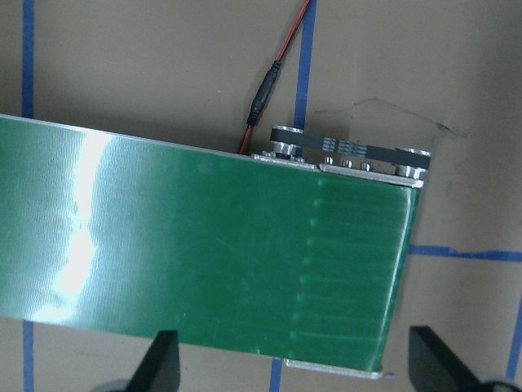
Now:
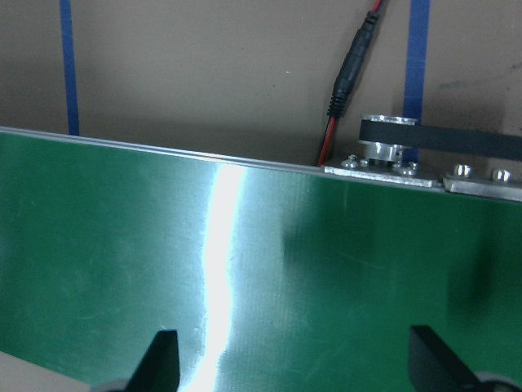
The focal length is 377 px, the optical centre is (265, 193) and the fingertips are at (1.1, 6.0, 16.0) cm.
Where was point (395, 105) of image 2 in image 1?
[288, 120]
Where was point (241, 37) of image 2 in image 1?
[185, 62]
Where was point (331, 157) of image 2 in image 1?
[247, 150]
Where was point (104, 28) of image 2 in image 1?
[66, 38]
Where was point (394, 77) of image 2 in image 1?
[288, 103]
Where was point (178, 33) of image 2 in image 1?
[133, 52]
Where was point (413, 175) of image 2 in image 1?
[303, 161]
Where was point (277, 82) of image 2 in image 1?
[212, 97]
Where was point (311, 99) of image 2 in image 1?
[235, 111]
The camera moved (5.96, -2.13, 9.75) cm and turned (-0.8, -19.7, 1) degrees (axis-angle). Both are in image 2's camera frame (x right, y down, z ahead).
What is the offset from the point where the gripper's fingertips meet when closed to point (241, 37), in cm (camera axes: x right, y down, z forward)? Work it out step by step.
In image 1: (185, 62)
Lens distortion: small
With the camera's turn undone = (185, 62) rotated by (0.8, 19.7, -1) degrees = (314, 58)
Disparity in x = 314 - 241 = 73 px
Pixels from centre = 314 - 265 = 49 px
Depth = (focal length · move right - pixels from centre · move ahead) / disparity = (377 · 5.96 - 49 · 9.75) / 73 = (2246.92 - 477.75) / 73 = 1769.17 / 73 = 24.2 cm
Right of the camera = (x - centre x) · depth / focal length = (241 - 265) · 24.2 / 377 = -1.5 cm
Down from the camera = (y - centre y) · depth / focal length = (37 - 193) · 24.2 / 377 = -10.0 cm
From the fingertips = (right, down, depth) - fingertips = (-1.5, -10.0, 24.2) - (1.1, 6.0, 16.0) = (-2.6, -16.0, 8.2) cm
Is that point where the fingertips would close? no
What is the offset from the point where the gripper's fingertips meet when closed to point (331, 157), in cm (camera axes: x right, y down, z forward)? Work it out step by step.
In image 1: (247, 150)
Lens distortion: small
With the camera's turn undone = (247, 150) rotated by (0.8, 19.7, -1) degrees = (379, 142)
Disparity in x = 379 - 331 = 48 px
Pixels from centre = 379 - 265 = 114 px
Depth = (focal length · move right - pixels from centre · move ahead) / disparity = (377 · 5.96 - 114 · 9.75) / 48 = (2246.92 - 1111.5) / 48 = 1135.42 / 48 = 23.7 cm
Right of the camera = (x - centre x) · depth / focal length = (331 - 265) · 23.7 / 377 = 4.1 cm
Down from the camera = (y - centre y) · depth / focal length = (157 - 193) · 23.7 / 377 = -2.3 cm
From the fingertips = (right, down, depth) - fingertips = (4.1, -2.3, 23.7) - (1.1, 6.0, 16.0) = (3.0, -8.3, 7.7) cm
Is that point where the fingertips would close? no
